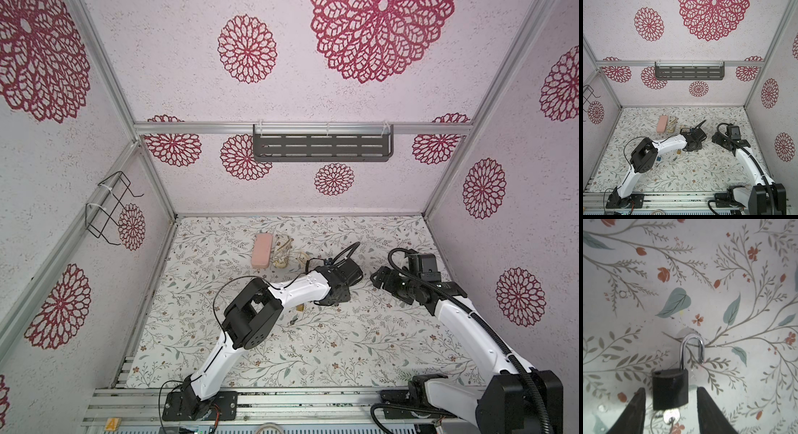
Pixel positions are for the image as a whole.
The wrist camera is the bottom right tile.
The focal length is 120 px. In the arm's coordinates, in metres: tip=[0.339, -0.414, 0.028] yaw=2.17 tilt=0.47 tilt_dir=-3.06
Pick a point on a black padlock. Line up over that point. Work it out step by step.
Black padlock: at (669, 383)
Where the gripper would land: (669, 389)
Offset right in the image ≈ 0.000 m
Offset up in the image ≈ 0.006 m
Image right, in the arm's axes = (cos(yaw), sin(yaw)) = (cos(2.17), sin(2.17)) = (-0.564, 0.826)
Image up, in the arm's axes = (-sin(yaw), cos(yaw)) = (-0.826, -0.564)
Move = offset right · image right + offset up · image up = 0.000 · (-0.564, 0.826) + 0.006 · (-0.826, -0.564) = (-0.005, -0.003) m
New position = tip + move = (0.339, -0.414) + (-0.005, -0.003) = (0.334, -0.417) m
Distance to move = √((-0.005)² + (-0.003)²) = 0.006 m
Lined up already (within 0.02 m)? 0.006 < 0.02, so yes
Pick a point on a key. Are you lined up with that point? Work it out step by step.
Key: at (672, 416)
Where the gripper would land: (669, 389)
Offset right in the image ≈ 0.006 m
Offset up in the image ≈ -0.032 m
Image right, in the arm's axes = (cos(yaw), sin(yaw)) = (cos(2.17), sin(2.17)) = (-0.564, 0.826)
Image up, in the arm's axes = (-sin(yaw), cos(yaw)) = (-0.826, -0.564)
Move = offset right · image right + offset up · image up = 0.006 · (-0.564, 0.826) + (-0.032) · (-0.826, -0.564) = (0.023, 0.023) m
New position = tip + move = (0.339, -0.414) + (0.023, 0.023) = (0.362, -0.391) m
Distance to move = √(0.023² + 0.023²) = 0.033 m
Lined up (within 0.02 m)? 0.033 ≥ 0.02, so no
